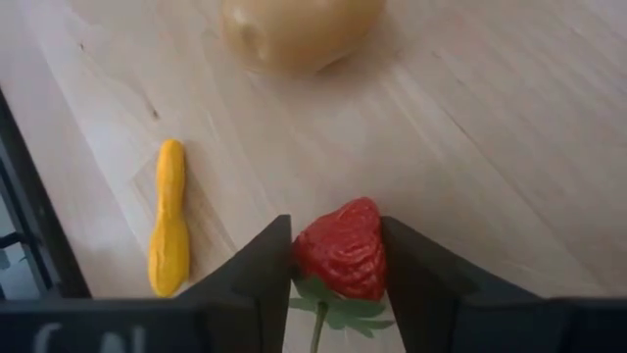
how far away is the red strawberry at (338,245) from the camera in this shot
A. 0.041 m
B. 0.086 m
B
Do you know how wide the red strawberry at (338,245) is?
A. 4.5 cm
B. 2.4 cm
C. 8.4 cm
B
